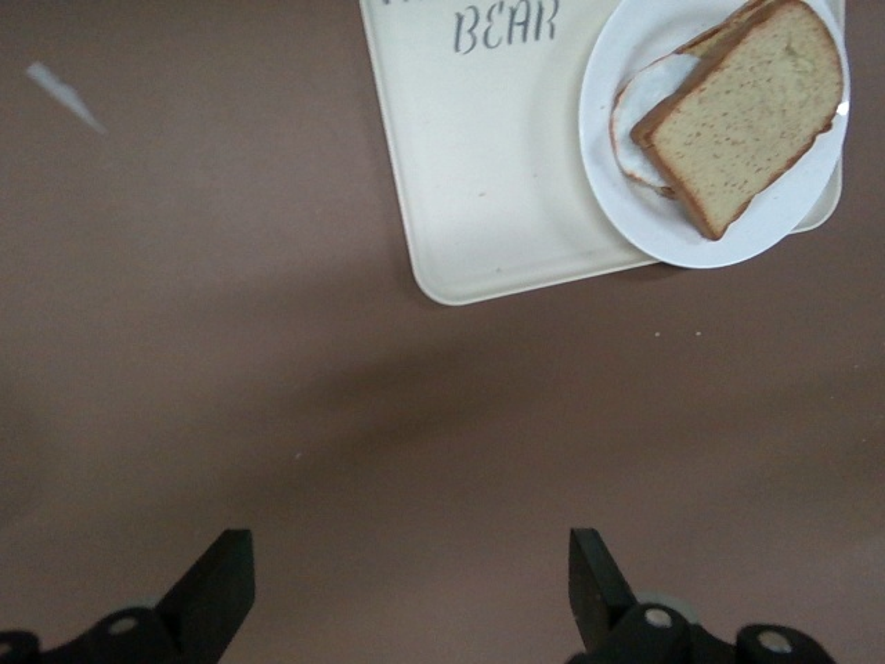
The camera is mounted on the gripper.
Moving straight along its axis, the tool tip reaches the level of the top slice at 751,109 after 23.9 centimetres.
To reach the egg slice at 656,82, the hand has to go right.
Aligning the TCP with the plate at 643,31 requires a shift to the right.
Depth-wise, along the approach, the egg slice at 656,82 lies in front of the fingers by 25.9 centimetres.
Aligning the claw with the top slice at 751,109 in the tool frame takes 23.0 centimetres right and 20.7 centimetres up.
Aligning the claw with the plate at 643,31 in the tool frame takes 15.7 centimetres right and 27.1 centimetres up.
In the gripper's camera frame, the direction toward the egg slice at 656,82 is up.
